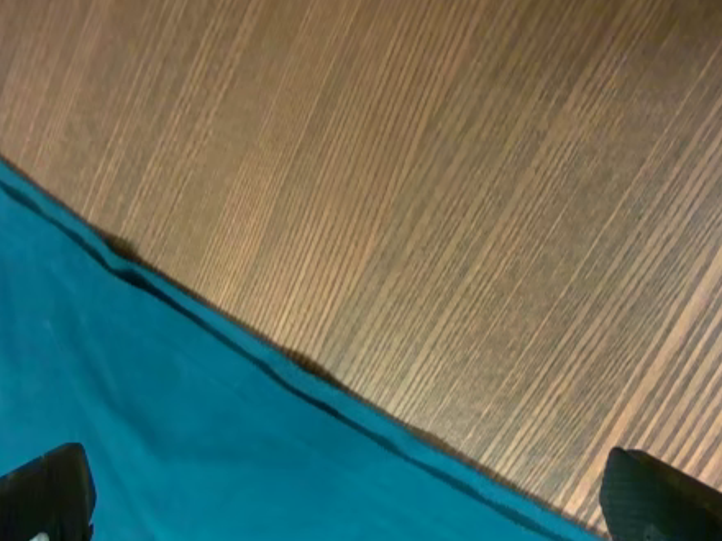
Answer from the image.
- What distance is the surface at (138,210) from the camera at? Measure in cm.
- around 28.0 cm
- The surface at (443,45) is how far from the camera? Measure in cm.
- around 22.7 cm
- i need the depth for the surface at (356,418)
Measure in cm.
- around 24.1 cm
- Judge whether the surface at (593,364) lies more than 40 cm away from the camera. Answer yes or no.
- no
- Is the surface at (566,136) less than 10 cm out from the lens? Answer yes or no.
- no
